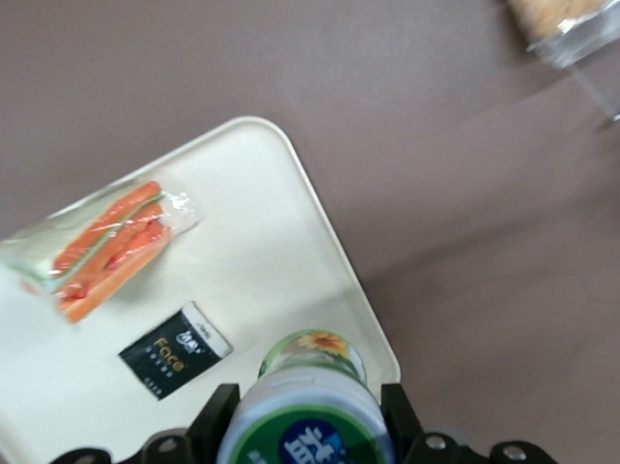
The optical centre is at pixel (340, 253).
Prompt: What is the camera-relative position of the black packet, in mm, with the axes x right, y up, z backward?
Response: [-135, -79, -344]

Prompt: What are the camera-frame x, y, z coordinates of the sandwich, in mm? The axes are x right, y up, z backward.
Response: [-162, 2, -283]

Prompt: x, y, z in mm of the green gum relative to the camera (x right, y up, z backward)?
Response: [-10, -52, -122]

